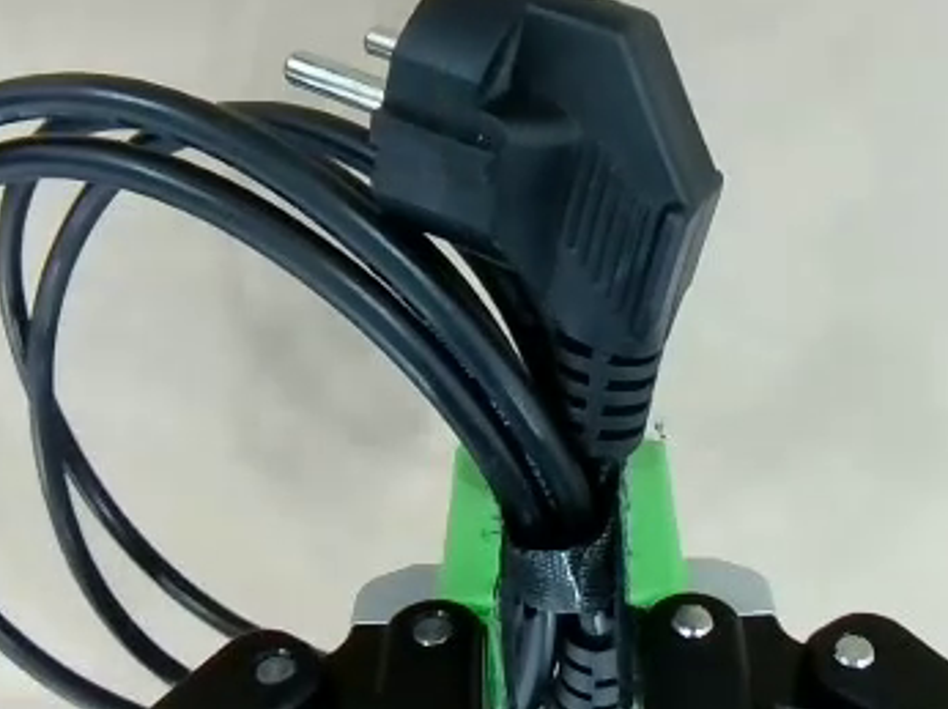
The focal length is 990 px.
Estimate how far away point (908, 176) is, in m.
0.240
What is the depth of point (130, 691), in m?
0.313
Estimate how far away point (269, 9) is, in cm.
22.3
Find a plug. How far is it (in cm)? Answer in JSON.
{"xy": [541, 143], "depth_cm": 11.4}
